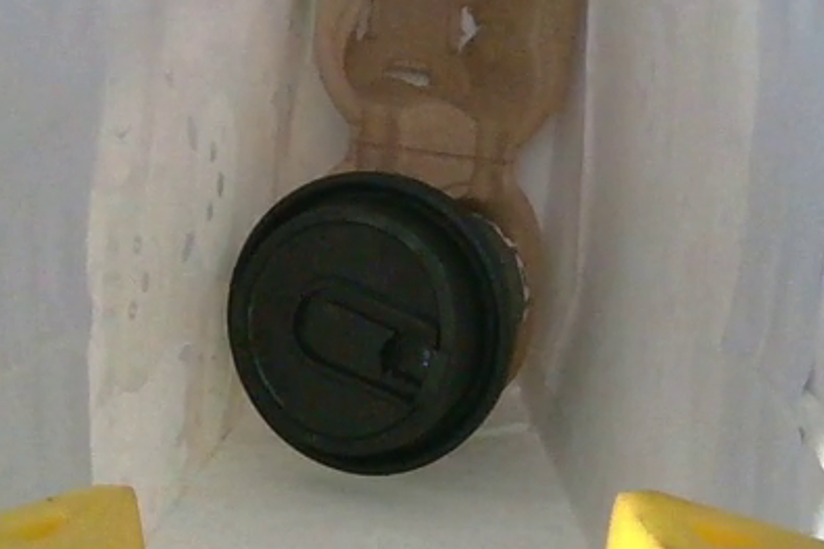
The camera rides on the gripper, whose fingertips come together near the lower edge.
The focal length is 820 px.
- Which is in closer range of the fingertips, the coffee cup at (x=372, y=324) or the brown cardboard cup carrier at (x=443, y=5)?
- The coffee cup
